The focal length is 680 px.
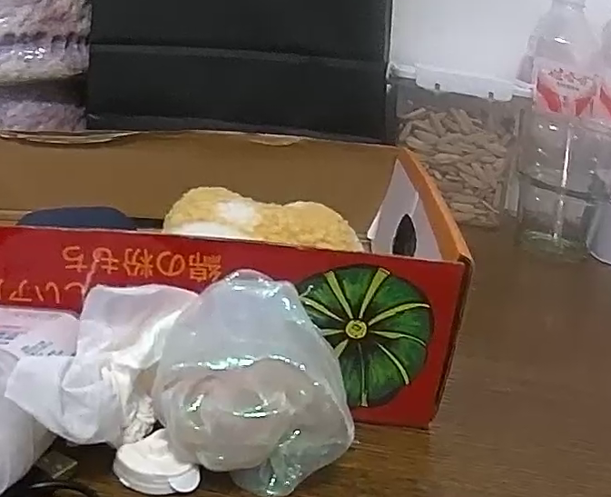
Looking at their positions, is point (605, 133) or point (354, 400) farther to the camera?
point (605, 133)

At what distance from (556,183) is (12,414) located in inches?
18.24

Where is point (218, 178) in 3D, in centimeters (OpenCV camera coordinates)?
(-5.8, -4.9, 46.0)

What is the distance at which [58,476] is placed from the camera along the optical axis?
20.0 cm

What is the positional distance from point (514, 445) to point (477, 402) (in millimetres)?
32

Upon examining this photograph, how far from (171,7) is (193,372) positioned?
43.4cm

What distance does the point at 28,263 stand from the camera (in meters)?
0.24

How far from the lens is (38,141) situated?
455mm

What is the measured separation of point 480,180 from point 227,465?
16.09 inches

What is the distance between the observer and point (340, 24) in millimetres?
522

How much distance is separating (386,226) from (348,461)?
214mm

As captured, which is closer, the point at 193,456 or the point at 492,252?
the point at 193,456

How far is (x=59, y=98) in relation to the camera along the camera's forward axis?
1.967 feet

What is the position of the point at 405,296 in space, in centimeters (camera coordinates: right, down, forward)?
(3.6, 1.6, 23.9)

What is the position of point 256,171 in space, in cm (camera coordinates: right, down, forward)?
(-3.2, -5.3, 45.7)

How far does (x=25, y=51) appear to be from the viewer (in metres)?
0.56

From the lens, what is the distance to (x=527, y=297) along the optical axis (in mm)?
415

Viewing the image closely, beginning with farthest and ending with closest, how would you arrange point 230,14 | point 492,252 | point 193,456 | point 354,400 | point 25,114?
point 25,114 → point 230,14 → point 492,252 → point 354,400 → point 193,456

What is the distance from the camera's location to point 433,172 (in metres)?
0.55

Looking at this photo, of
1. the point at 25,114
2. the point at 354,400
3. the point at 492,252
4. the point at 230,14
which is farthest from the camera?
the point at 25,114

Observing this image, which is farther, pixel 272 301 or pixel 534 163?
pixel 534 163

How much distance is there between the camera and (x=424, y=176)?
1.196 ft

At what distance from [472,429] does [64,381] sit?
165 millimetres
